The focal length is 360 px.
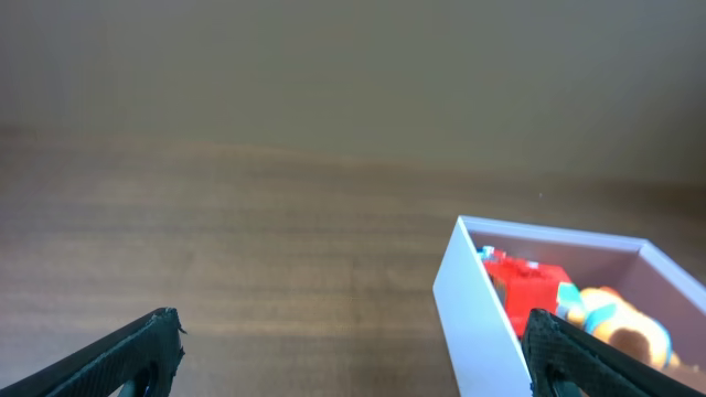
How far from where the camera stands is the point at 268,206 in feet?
1.503

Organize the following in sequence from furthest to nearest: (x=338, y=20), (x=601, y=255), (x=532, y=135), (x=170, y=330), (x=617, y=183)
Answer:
(x=617, y=183), (x=532, y=135), (x=338, y=20), (x=601, y=255), (x=170, y=330)

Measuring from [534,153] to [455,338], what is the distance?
1.630 ft

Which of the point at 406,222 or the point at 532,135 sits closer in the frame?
the point at 406,222

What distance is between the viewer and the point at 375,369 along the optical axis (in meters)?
0.284

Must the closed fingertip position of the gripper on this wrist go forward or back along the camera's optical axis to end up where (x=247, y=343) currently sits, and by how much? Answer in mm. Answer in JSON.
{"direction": "forward", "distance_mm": 191}

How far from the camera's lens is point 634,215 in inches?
23.36

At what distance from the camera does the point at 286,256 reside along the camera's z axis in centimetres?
38.2

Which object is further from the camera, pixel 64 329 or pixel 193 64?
pixel 193 64

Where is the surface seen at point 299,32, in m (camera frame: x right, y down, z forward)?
(-0.079, -0.243, 0.519)

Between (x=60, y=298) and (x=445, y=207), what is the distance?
0.446 m

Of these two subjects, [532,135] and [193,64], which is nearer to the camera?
[193,64]

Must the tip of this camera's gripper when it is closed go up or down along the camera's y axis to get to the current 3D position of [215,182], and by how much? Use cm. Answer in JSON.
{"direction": "up", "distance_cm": 5.7}

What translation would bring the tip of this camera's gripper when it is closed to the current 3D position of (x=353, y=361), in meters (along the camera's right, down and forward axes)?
(0.001, 0.096, 0.192)

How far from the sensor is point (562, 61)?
0.582m

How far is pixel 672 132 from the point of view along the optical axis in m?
0.681

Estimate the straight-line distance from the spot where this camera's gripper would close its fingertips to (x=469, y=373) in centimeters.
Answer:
21.2

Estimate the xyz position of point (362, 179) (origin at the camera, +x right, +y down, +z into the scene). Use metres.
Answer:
(0.014, -0.032, 0.558)

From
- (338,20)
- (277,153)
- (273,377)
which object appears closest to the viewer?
(273,377)

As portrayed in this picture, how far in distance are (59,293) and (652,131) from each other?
0.925 metres

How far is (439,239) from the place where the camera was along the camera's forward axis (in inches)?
17.73

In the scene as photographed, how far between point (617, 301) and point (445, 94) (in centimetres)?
39.6

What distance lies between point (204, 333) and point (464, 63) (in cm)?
52.3

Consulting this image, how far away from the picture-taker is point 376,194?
1.719 feet

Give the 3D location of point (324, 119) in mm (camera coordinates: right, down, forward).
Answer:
(-47, -133, 596)

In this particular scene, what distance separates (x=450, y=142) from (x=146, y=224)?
1.613ft

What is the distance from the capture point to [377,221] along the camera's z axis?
46.7 centimetres
